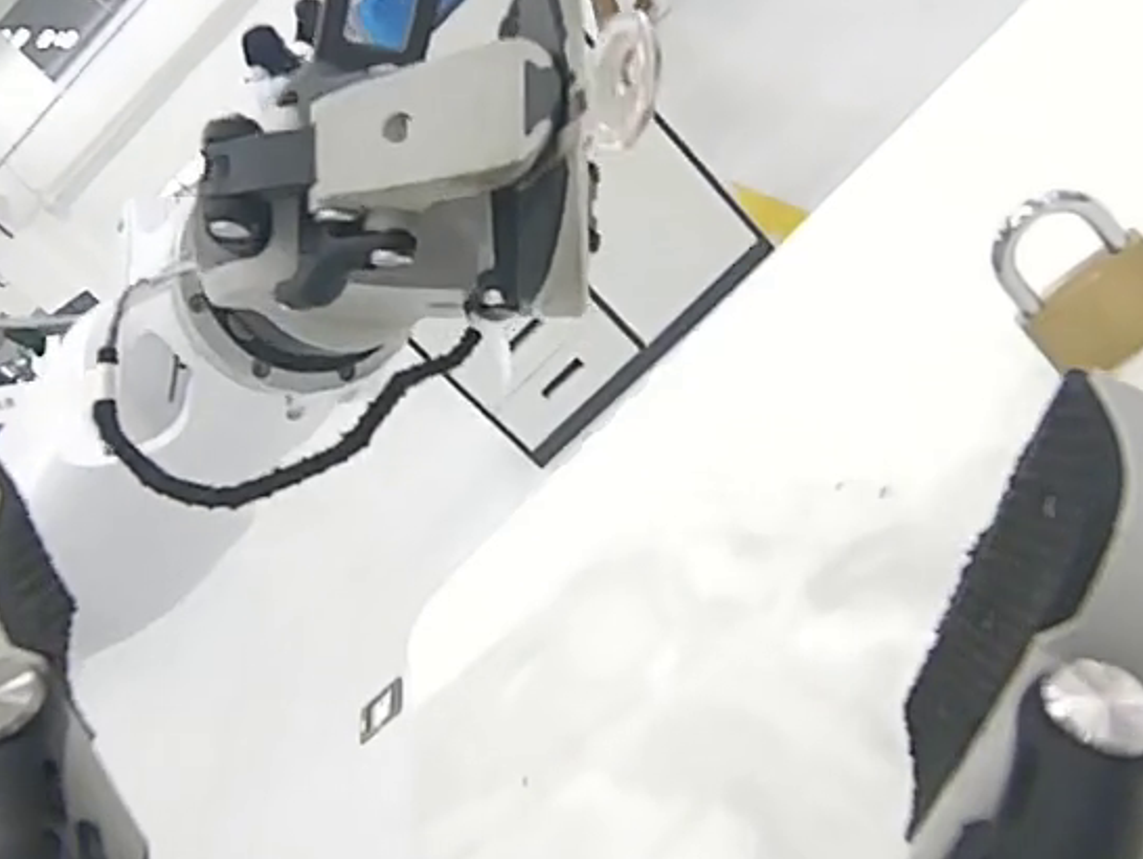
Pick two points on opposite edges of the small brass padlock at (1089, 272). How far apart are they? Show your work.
Actual size ≈ 4.3 cm
Edges: (1021, 326), (1139, 234)
Size in the image = sqrt((1139 - 1021)^2 + (326 - 234)^2) = 150 px
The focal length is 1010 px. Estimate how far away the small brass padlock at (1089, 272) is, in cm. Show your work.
Distance from the camera = focal length * actual size / size in the image = 1010 * 4.3 / 150 = 29.0 cm
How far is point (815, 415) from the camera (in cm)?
42.9
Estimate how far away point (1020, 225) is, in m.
0.30
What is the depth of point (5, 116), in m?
5.73
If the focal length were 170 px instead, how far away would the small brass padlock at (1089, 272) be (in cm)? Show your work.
Distance from the camera = focal length * actual size / size in the image = 170 * 4.3 / 150 = 4.9 cm
